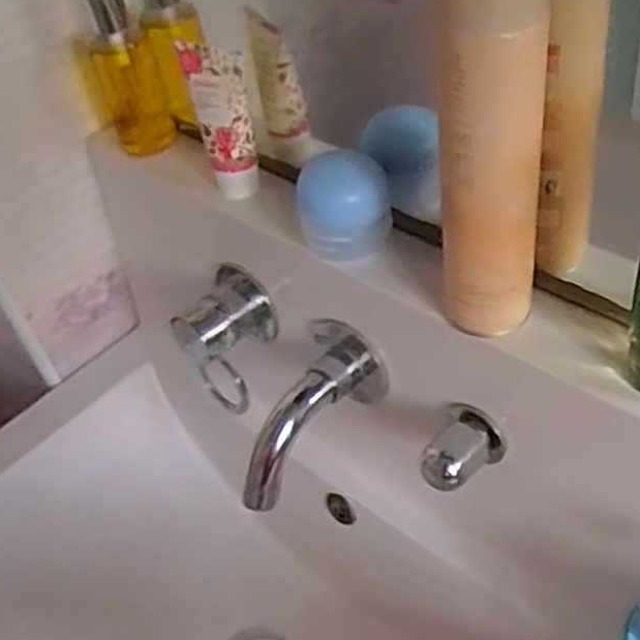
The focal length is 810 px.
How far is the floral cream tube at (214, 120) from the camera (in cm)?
55.9
